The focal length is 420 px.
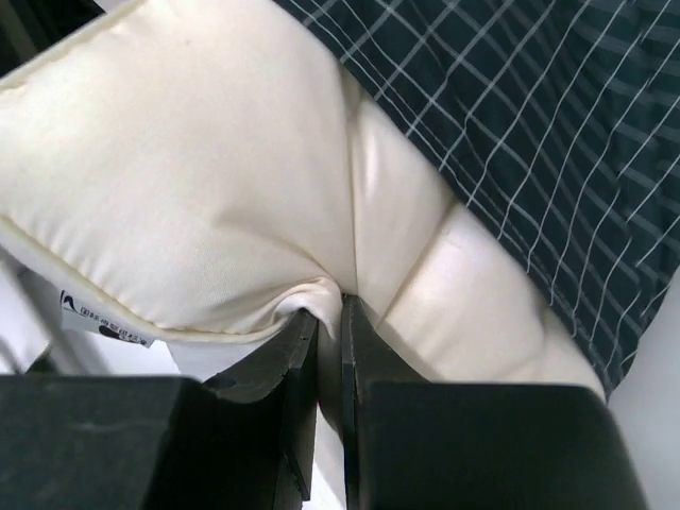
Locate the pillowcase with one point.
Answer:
[531,128]

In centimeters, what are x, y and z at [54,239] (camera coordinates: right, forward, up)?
(-8.3, 11.6, 0.3)

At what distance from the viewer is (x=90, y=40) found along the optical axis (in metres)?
0.12

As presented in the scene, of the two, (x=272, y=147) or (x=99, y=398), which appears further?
(x=272, y=147)

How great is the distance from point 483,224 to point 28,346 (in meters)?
0.60

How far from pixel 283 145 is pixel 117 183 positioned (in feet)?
0.16

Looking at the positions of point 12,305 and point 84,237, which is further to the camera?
point 12,305

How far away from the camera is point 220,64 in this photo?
13.1cm

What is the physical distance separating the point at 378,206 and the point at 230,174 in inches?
2.07

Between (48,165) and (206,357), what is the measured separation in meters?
0.07

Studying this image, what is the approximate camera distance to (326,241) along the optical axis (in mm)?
141

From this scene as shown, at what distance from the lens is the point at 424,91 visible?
170 millimetres

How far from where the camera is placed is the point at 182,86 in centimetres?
12.6

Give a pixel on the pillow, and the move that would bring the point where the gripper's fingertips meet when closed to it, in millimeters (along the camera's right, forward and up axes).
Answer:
(191, 181), offset (-41, -27, 40)

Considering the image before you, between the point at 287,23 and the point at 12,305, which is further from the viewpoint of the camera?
the point at 12,305

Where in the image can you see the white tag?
(101, 319)

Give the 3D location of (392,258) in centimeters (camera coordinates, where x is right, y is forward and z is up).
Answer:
(1.6, 15.2, -0.2)

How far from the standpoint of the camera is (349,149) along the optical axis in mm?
148

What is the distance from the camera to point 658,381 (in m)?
0.29

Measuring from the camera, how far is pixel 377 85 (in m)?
0.16
